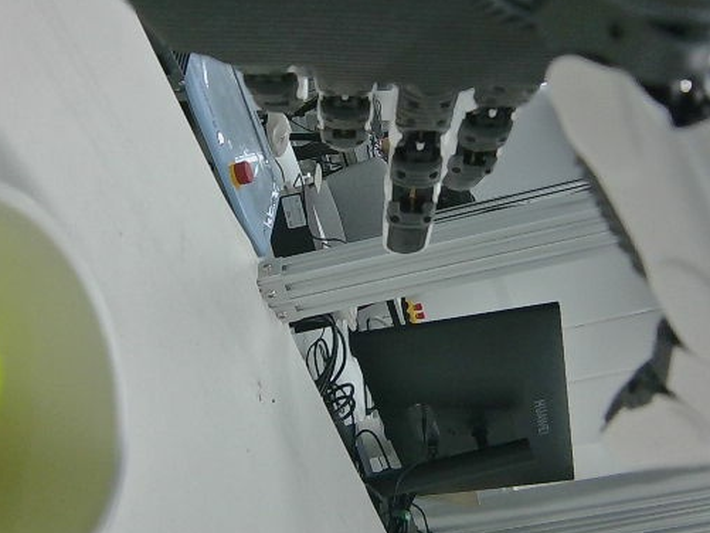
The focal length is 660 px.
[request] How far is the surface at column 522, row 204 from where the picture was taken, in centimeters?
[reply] The camera is 59.3 centimeters from the surface at column 522, row 204.
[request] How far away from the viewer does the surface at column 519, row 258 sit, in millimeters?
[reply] 600 millimeters, roughly.
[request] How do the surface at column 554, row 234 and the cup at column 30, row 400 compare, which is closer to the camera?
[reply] The closer one is the cup at column 30, row 400.
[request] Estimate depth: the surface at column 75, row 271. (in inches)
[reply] It's about 7.5 inches away.
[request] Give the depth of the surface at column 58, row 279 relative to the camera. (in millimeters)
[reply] 189 millimeters or so.
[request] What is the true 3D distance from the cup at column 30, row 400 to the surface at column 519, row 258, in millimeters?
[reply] They're about 480 millimeters apart.
